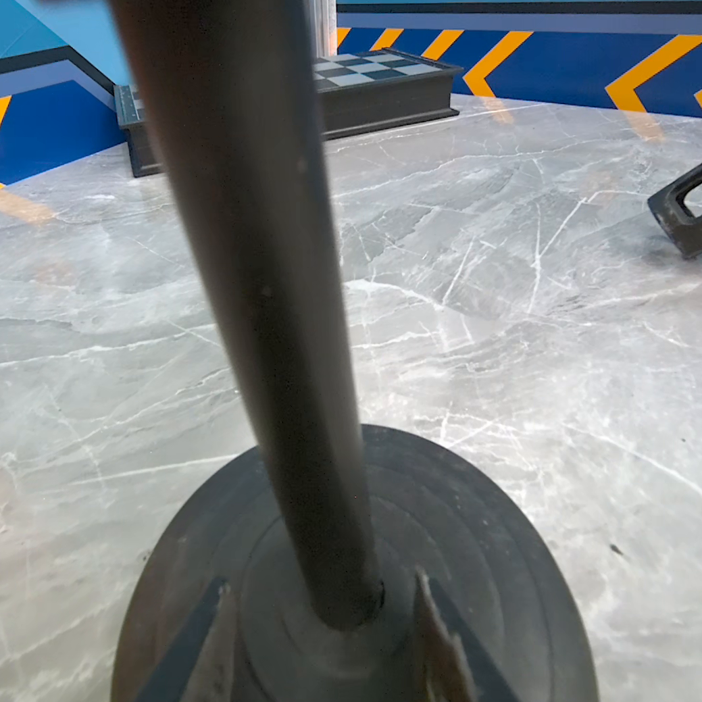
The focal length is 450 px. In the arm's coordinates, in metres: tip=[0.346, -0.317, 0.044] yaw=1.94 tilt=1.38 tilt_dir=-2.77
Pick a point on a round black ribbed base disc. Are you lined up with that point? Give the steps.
Round black ribbed base disc: at (323, 692)
Where the gripper would land if lowered vertically: (326, 597)
Offset right in the picture ~ -0.001 m
Offset up in the picture ~ -0.013 m
Picture right, in the arm's axes = (cos(yaw), sin(yaw)) = (cos(1.94), sin(1.94)) = (-0.361, 0.933)
Picture up, in the arm's axes = (-sin(yaw), cos(yaw)) = (-0.933, -0.361)
Move = offset right * picture right + offset up * picture up = -0.001 * (-0.361, 0.933) + (-0.013) * (-0.933, -0.361) = (0.012, 0.004) m
Goal = tip + move = (0.346, -0.317) + (0.012, 0.004) = (0.358, -0.313) m
Length of the move = sqrt(0.012**2 + 0.004**2) = 0.013 m
Lined up (within 0.02 m)? 0.013 < 0.02, so yes
